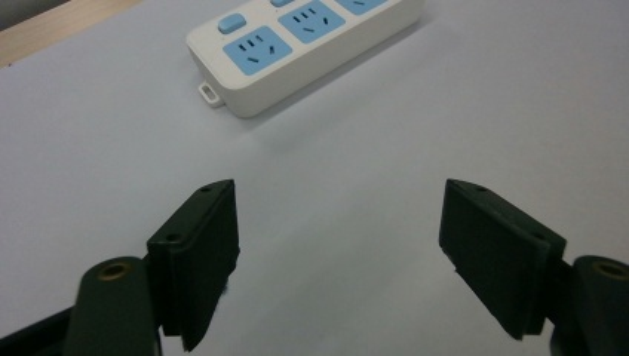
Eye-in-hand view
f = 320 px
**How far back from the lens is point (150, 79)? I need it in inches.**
9 inches.

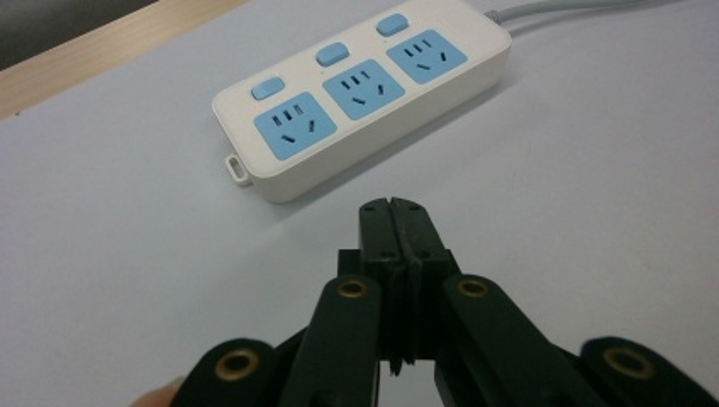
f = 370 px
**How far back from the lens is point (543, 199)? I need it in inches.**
8 inches.

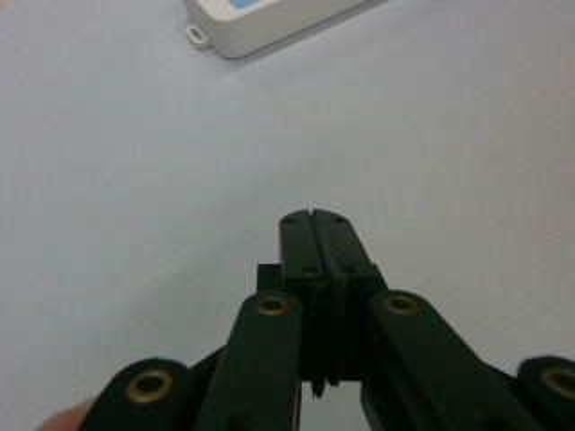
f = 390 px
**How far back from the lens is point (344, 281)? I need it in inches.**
3 inches.

